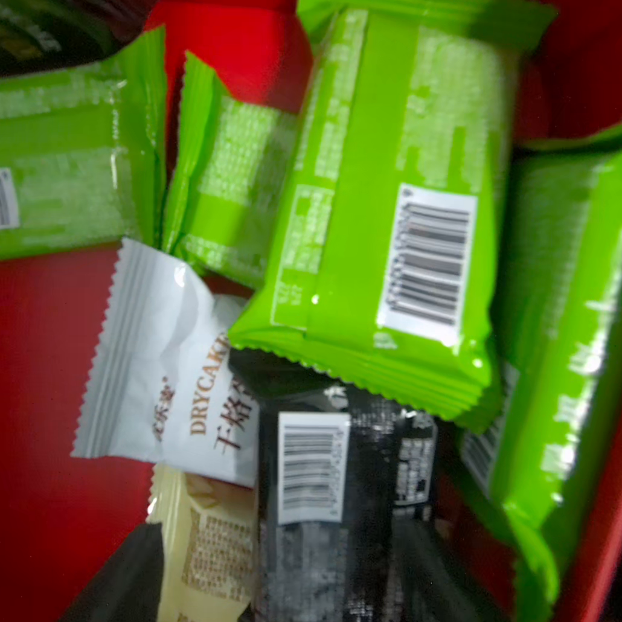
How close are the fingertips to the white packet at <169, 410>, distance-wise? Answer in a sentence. It measures 40 millimeters.
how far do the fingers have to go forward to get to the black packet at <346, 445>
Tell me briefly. 7 millimeters ahead.
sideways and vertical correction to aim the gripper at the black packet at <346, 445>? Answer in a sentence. Jog 15 millimeters to the right and 21 millimeters up.
